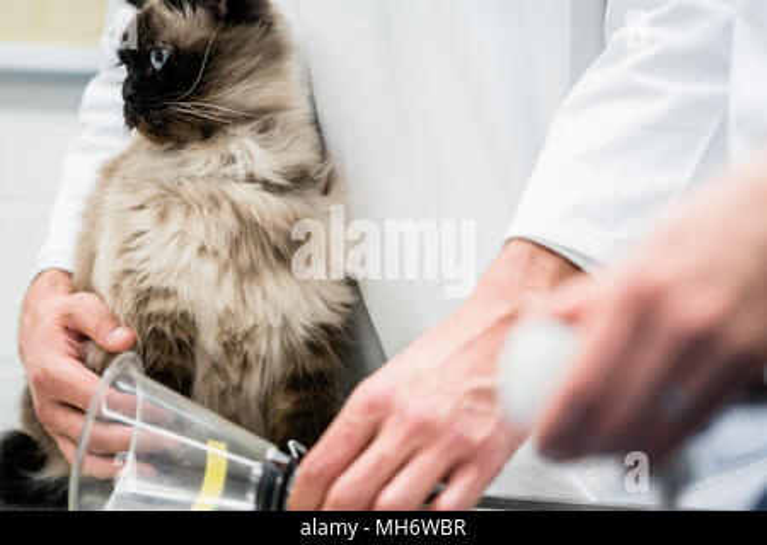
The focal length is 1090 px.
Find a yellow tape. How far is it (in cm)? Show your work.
Pixel: (212, 477)
Edges: (205, 510), (220, 443)
Size in the image = sqrt((220 - 205)^2 + (510 - 443)^2) = 69 px
Real size ≈ 4.2 cm
Distance = focal length * real size / size in the image = 1090 * 4.2 / 69 = 66.3 cm
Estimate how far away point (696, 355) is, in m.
0.407
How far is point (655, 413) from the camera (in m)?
0.421
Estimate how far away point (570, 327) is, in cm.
43.5
